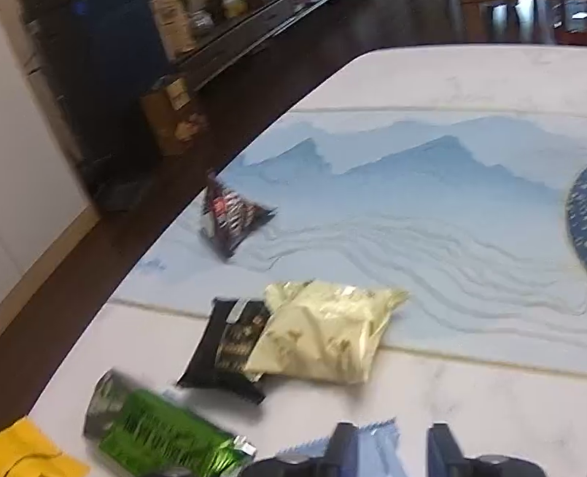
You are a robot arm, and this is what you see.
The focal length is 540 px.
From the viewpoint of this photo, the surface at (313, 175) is 459 millimeters away.
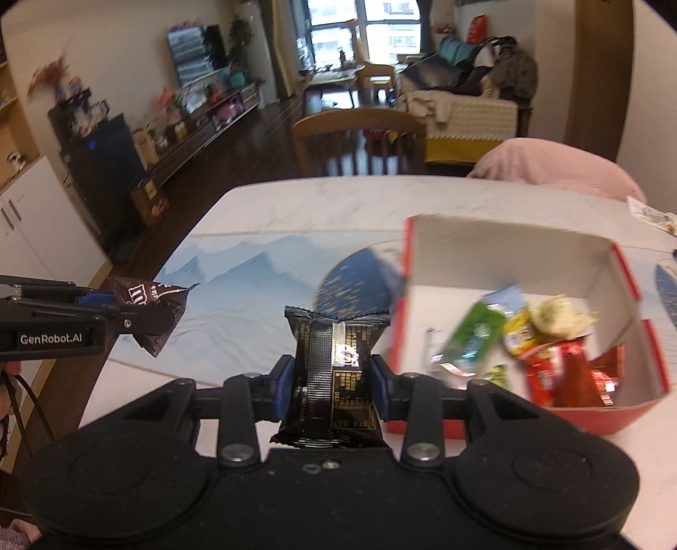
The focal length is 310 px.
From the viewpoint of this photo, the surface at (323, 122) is 919 millimeters away.
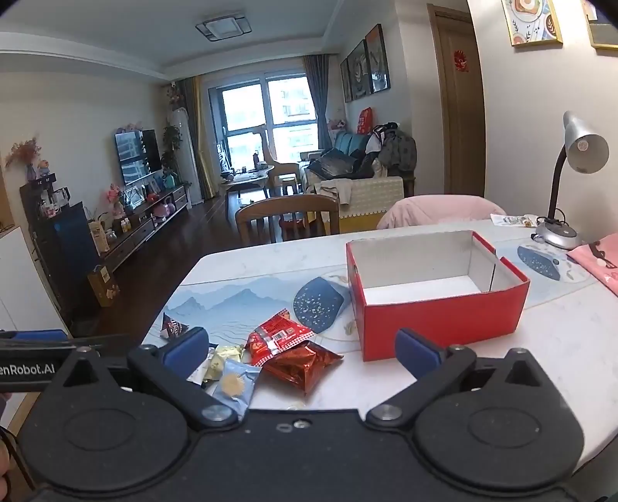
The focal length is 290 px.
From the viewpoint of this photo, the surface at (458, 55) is 1743 millimeters away.
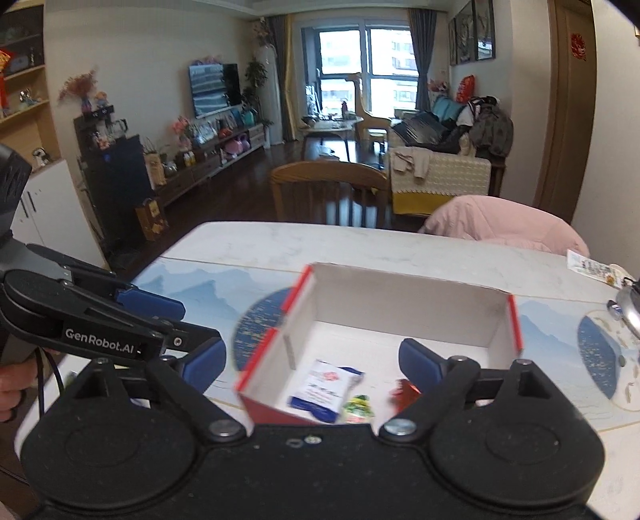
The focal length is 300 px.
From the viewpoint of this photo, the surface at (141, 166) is 2096 millimeters away.
